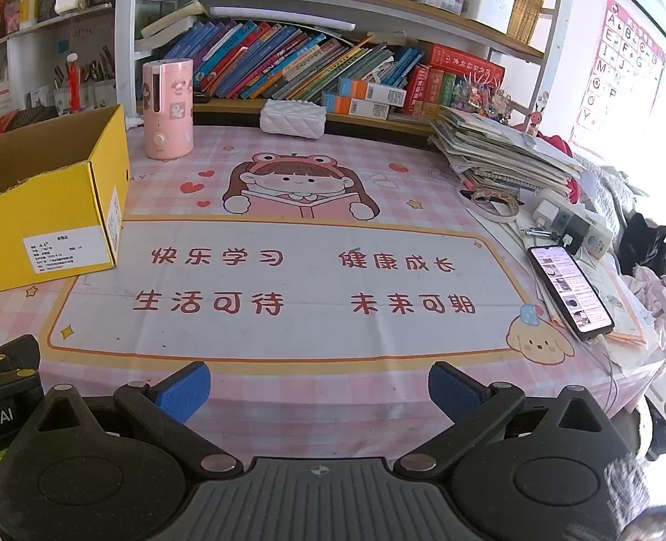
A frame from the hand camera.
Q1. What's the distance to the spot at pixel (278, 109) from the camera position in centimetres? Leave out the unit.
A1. 58.1

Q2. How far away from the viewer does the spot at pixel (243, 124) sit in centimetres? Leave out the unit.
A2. 66.6

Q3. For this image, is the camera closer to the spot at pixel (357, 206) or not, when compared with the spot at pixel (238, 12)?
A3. yes

